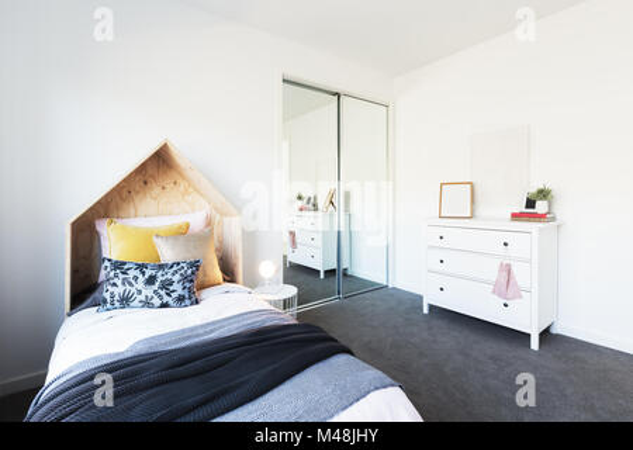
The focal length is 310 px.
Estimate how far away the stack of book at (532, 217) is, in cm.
257.4
